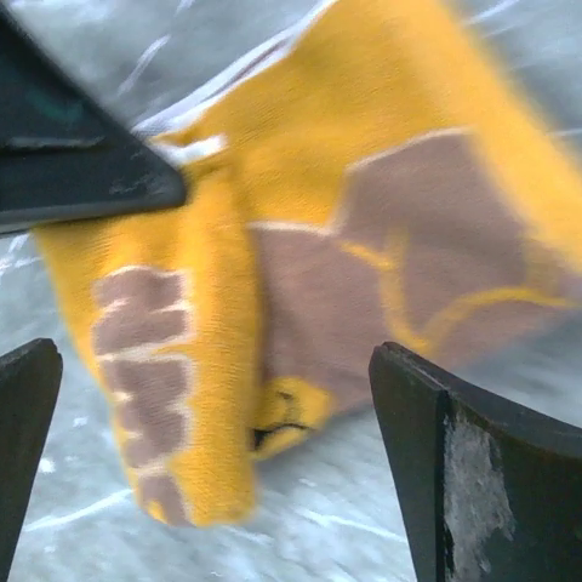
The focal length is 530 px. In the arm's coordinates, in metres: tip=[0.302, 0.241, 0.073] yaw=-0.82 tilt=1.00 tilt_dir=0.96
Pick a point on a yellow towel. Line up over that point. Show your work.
Yellow towel: pixel (394, 217)
Spot straight below the gripper: (245, 352)
Gap right in the image ≈ 0.049 m
Gap up in the image ≈ 0.045 m
Image right, in the arm's axes = (cos(yaw), sin(yaw)) = (cos(-0.82), sin(-0.82)) = (0.682, -0.731)
Image up, in the arm's axes = (-sin(yaw), cos(yaw)) = (0.731, 0.682)
Move = gap right · image right + gap up · image up = 0.049 · (0.682, -0.731) + 0.045 · (0.731, 0.682) = (0.066, -0.005) m
New position = tip + move = (0.302, 0.241) + (0.066, -0.005) = (0.368, 0.236) m
Distance to move = √(0.066² + (-0.005)²) = 0.066 m
Lined up already (within 0.02 m)? 0.066 ≥ 0.02, so no
